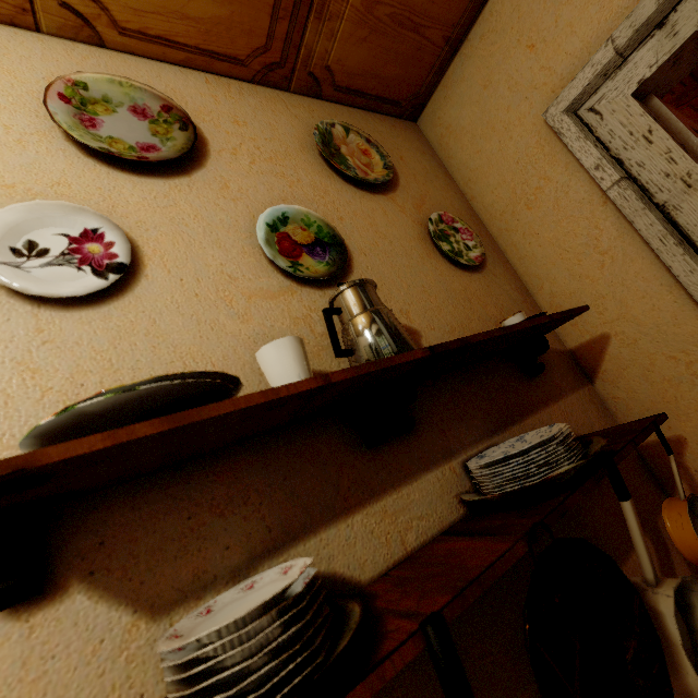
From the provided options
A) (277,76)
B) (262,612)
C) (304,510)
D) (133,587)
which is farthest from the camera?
(277,76)

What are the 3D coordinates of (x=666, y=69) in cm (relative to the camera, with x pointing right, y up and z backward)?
(106, 94, -117)

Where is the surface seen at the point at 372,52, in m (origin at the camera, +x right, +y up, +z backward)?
(0.10, 1.30, -1.53)

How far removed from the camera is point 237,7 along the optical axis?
1.21 metres

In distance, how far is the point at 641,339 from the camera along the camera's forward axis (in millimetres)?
1312

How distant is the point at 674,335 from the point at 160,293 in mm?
1656

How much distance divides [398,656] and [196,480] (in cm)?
46

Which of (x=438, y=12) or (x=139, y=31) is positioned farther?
(x=438, y=12)

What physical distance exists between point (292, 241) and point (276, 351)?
20.1 inches

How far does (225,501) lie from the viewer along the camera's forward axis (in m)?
0.70

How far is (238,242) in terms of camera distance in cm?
103

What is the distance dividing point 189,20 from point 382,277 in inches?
43.0

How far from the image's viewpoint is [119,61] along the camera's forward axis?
1166 mm

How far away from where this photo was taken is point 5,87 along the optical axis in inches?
36.7

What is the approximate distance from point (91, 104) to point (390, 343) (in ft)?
3.65

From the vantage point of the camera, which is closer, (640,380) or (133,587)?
(133,587)

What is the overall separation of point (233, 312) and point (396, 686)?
882 millimetres

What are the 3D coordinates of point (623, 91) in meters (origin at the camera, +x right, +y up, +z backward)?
(0.96, 0.90, -1.22)

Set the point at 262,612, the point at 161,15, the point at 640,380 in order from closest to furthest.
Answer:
the point at 262,612 < the point at 161,15 < the point at 640,380

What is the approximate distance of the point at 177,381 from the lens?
484mm

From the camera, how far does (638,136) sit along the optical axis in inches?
47.7

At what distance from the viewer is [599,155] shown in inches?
50.3

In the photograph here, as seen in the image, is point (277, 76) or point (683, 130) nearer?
point (683, 130)
